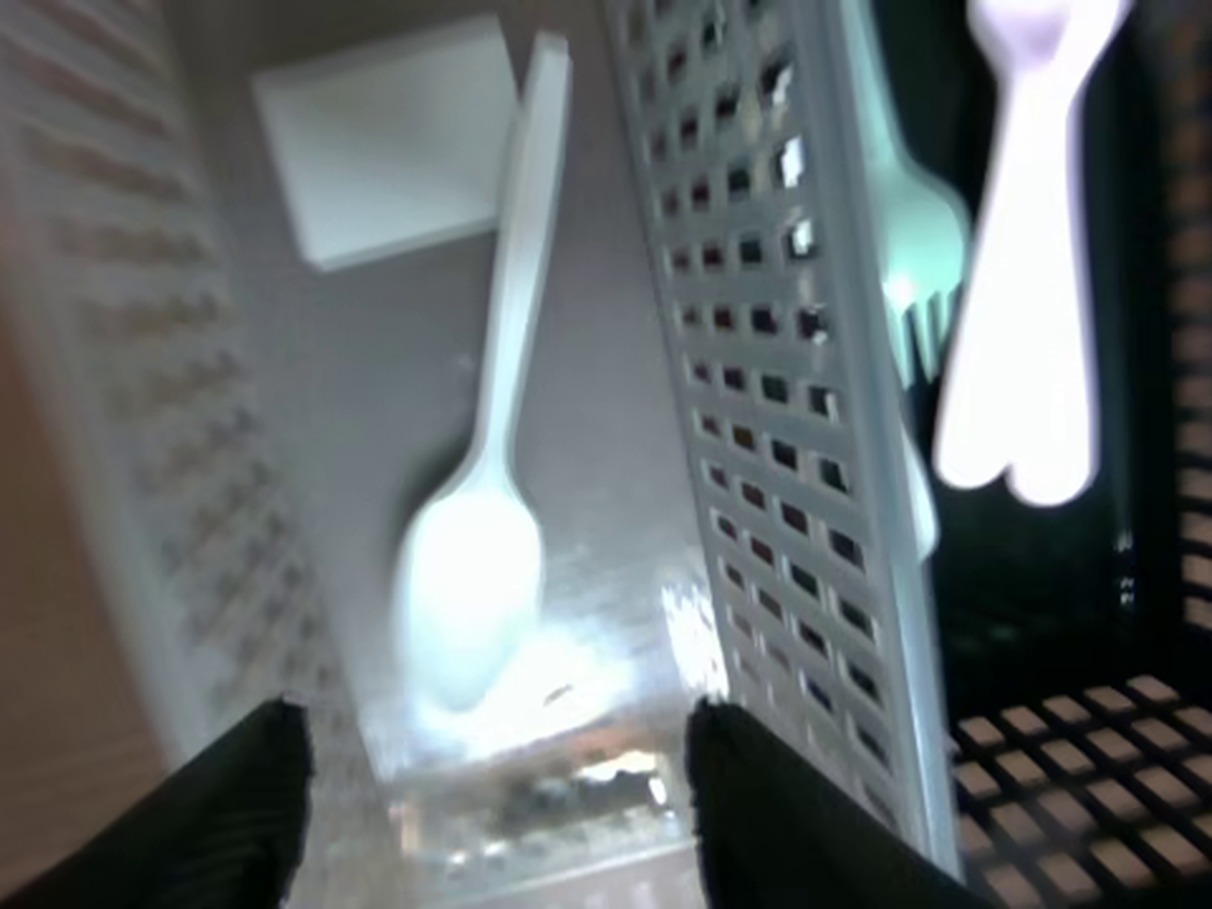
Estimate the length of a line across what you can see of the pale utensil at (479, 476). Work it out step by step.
Real size ~ 15.3 cm
Endpoints: (456, 708), (513, 138)
Size in the image = sqrt((513 - 456)**2 + (708 - 138)**2) = 573 px
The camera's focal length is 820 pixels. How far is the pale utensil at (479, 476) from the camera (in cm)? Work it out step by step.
Depth = focal length * real size / size in the image = 820 * 15.3 / 573 = 21.9 cm
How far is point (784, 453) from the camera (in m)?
0.163
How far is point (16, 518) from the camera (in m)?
0.214
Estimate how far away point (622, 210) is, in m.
0.208
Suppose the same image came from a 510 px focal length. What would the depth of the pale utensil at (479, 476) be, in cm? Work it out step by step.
Depth = focal length * real size / size in the image = 510 * 15.3 / 573 = 13.6 cm
